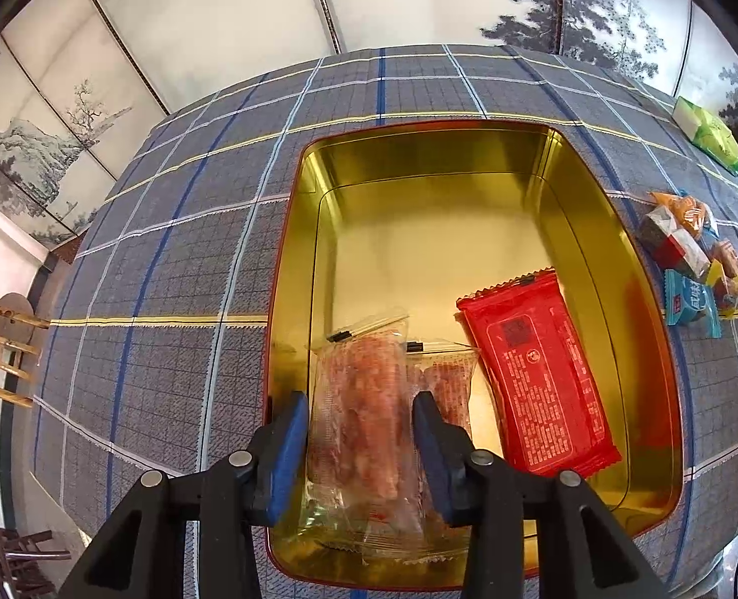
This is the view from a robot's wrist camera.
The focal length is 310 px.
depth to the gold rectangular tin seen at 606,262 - 13.6cm
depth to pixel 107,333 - 20.9cm
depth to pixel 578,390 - 11.7cm
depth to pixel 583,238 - 16.0cm
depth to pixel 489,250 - 17.7cm
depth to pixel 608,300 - 13.9cm
